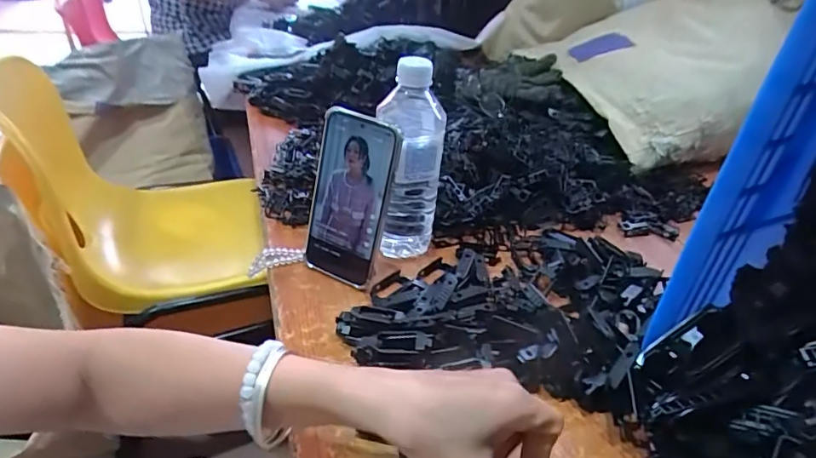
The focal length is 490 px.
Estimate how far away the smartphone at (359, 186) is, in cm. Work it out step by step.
Opposite edges: (366, 114), (329, 276)
Actual size parallel to the image plane ≈ 16.6 cm
Size in pixels = √((366 − 329)² + (276 − 114)²) = 166 px
Distance from the camera = focal length × actual size ÷ size in pixels = 490 × 16.6 ÷ 166 = 49.0 cm
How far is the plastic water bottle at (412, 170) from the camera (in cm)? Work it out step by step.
Opposite edges: (408, 56), (416, 256)
Actual size parallel to the image plane ≈ 20.5 cm
Size in pixels = √((416 − 408)² + (256 − 56)²) = 200 px
Distance from the camera = focal length × actual size ÷ size in pixels = 490 × 20.5 ÷ 200 = 50.2 cm
